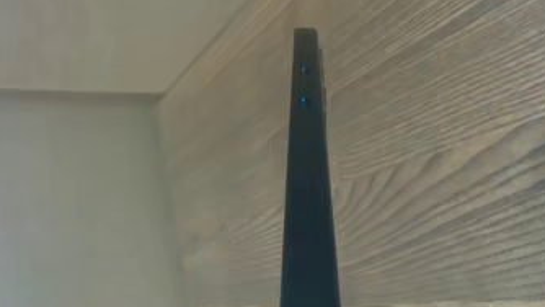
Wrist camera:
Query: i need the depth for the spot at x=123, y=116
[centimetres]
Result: 99.0 cm.
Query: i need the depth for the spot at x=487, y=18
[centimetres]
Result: 36.3 cm.
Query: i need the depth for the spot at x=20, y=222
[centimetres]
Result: 86.8 cm.
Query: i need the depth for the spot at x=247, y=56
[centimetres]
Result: 68.4 cm.
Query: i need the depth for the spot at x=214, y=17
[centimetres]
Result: 70.4 cm.
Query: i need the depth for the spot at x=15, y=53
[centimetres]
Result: 73.4 cm.
